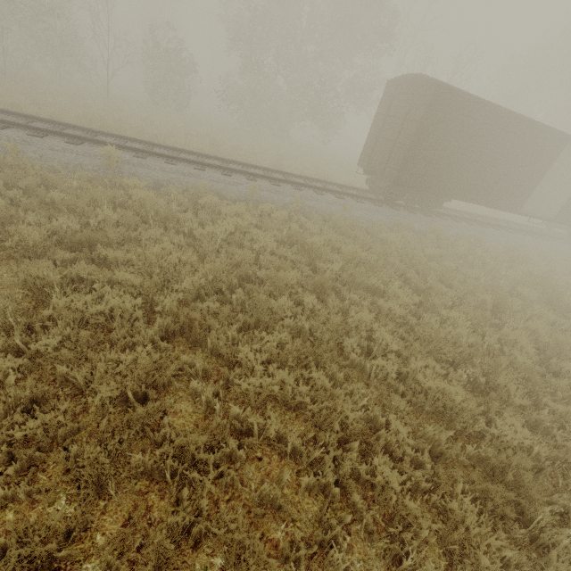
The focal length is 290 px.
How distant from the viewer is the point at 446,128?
11141mm

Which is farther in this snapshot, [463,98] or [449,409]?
[463,98]

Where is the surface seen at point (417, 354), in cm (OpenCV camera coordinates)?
(241, 126, 520)

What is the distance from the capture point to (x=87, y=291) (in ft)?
15.6

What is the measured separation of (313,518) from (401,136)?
510 inches

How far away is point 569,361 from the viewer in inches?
244

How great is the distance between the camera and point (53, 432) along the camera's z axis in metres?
2.96

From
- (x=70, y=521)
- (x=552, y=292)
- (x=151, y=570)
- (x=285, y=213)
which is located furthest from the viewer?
(x=552, y=292)

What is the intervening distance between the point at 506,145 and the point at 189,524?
1631 centimetres

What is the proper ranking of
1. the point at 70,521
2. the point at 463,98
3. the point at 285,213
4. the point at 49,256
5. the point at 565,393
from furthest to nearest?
the point at 463,98, the point at 285,213, the point at 565,393, the point at 49,256, the point at 70,521

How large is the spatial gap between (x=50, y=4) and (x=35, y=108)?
9581mm

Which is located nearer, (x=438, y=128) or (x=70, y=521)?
(x=70, y=521)

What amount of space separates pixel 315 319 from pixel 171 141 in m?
14.3

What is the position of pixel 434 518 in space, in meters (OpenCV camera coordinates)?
(1.72, 2.71, 3.31)

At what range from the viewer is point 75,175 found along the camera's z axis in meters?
8.09

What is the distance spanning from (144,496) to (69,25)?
109ft

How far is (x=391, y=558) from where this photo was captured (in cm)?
277

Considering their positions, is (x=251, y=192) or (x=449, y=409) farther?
(x=251, y=192)

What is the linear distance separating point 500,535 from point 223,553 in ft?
9.97

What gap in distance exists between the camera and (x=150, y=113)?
20172 mm

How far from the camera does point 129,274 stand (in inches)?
201

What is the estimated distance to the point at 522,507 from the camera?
353cm
